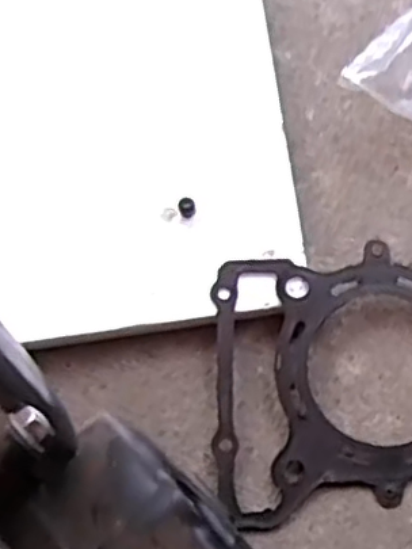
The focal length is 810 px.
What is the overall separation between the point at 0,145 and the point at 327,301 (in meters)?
0.198

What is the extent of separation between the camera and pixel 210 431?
407 millimetres

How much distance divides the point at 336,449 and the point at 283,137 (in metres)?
0.175

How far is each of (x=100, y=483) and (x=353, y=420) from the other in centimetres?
22.7

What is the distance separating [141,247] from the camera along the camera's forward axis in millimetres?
432

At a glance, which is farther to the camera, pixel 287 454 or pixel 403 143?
pixel 403 143

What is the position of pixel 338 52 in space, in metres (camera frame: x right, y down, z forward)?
(0.078, -0.131, 0.482)

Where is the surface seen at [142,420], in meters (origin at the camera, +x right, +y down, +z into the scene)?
(-0.032, 0.076, 0.416)

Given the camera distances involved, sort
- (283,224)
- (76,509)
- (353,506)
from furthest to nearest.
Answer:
(283,224), (353,506), (76,509)

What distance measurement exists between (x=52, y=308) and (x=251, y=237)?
109 mm

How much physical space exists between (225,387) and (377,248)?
10.7cm

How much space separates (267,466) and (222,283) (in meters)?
0.096

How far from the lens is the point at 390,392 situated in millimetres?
405

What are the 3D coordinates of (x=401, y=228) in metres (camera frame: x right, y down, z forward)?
(0.108, -0.025, 0.439)

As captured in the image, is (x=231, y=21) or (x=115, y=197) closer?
(x=115, y=197)

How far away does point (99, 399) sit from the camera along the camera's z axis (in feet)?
1.372

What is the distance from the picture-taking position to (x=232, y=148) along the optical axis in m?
0.450

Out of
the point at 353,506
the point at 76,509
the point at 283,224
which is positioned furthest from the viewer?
the point at 283,224

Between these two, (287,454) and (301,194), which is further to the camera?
(301,194)

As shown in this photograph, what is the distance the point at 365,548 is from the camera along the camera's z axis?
377 millimetres

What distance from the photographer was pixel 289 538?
38.1 cm

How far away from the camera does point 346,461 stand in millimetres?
390

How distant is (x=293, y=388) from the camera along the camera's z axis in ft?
1.311
